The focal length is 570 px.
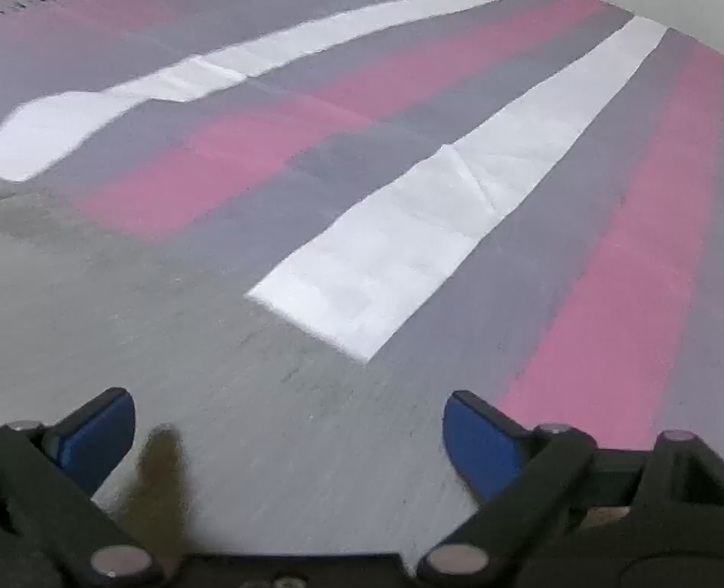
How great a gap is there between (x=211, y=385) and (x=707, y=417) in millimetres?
181

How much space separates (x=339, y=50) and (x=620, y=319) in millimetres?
269

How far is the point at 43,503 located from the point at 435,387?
135 millimetres

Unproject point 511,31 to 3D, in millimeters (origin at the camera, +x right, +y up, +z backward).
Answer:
(143, 238, -474)

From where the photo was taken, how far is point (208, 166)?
0.26 meters

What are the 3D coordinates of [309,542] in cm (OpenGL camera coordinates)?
(-1.2, -6.5, -14.0)

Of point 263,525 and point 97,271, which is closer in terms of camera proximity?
point 263,525

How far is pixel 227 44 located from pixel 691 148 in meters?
0.34

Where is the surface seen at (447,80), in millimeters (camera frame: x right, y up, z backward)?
(60, 142, -363)

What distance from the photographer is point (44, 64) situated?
1.042 ft

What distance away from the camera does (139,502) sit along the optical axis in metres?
0.14

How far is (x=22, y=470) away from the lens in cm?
7.4

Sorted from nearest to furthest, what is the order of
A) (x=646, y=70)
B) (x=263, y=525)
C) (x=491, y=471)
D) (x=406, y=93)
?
(x=491, y=471), (x=263, y=525), (x=406, y=93), (x=646, y=70)

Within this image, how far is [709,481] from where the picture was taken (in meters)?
0.08

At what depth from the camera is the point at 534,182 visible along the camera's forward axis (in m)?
0.28

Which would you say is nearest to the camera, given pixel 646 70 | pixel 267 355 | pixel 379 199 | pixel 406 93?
pixel 267 355

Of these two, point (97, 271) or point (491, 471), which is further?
point (97, 271)

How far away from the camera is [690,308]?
0.753 ft

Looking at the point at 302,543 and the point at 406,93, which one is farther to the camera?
the point at 406,93

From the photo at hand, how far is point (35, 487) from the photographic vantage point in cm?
6.9

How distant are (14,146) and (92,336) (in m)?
0.15

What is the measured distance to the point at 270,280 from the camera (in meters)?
0.21

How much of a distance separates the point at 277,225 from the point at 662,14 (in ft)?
5.05
